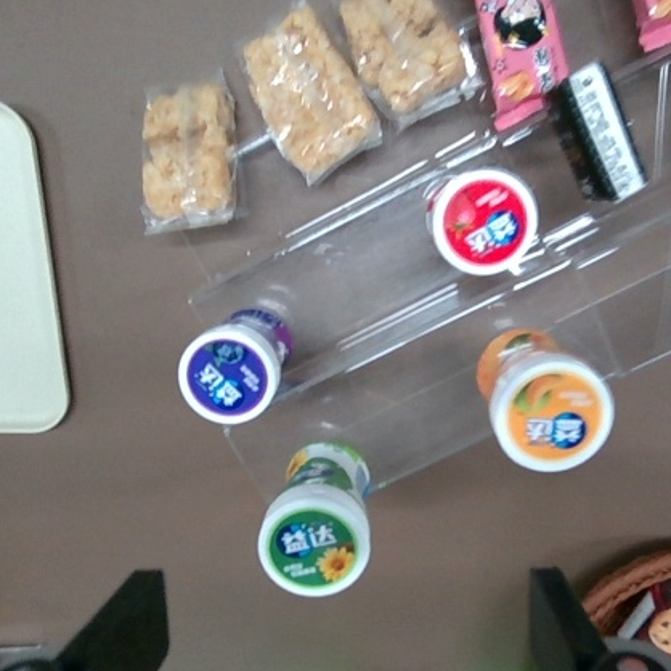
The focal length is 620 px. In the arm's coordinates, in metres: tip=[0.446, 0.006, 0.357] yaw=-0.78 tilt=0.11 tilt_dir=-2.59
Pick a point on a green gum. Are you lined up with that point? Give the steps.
Green gum: pixel (313, 538)
Where the gripper would land: (386, 366)
Offset right in the image ≈ -0.034 m
Offset up in the image ≈ -0.064 m
Image right, in the arm's axes = (cos(yaw), sin(yaw)) = (cos(-0.78), sin(-0.78)) = (0.711, -0.703)
Image up, in the arm's axes = (-sin(yaw), cos(yaw)) = (0.703, 0.711)
Move = offset right × image right + offset up × image up = -0.034 × (0.711, -0.703) + (-0.064) × (0.703, 0.711) = (-0.069, -0.022) m
Goal = tip + move = (0.446, 0.006) + (-0.069, -0.022) = (0.377, -0.016) m
Length of the move = √((-0.069)² + (-0.022)²) = 0.072 m
Lined up (within 0.02 m)? 0.072 ≥ 0.02, so no
